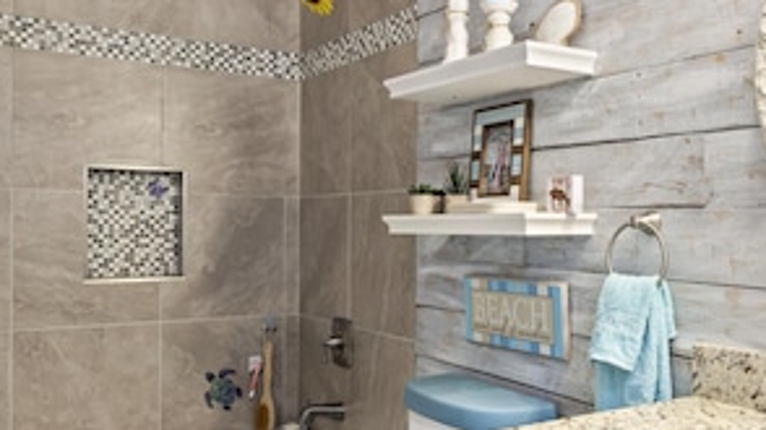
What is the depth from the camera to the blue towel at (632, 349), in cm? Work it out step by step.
Edge pixels: (633, 275), (628, 407)
Physical size parallel to the image plane ≈ 25.1 cm
Apparent size = √((633 − 628)² + (407 − 275)²) = 132 px
Focal length ≈ 760 px
Depth = focal length × physical size / apparent size = 760 × 25.1 / 132 = 144.5 cm
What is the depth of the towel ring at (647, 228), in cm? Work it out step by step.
Edge pixels: (659, 212), (659, 279)
Physical size parallel to the image plane ≈ 13.2 cm
Apparent size = 279 − 212 = 67 px
Depth = focal length × physical size / apparent size = 760 × 13.2 / 67 = 149.7 cm
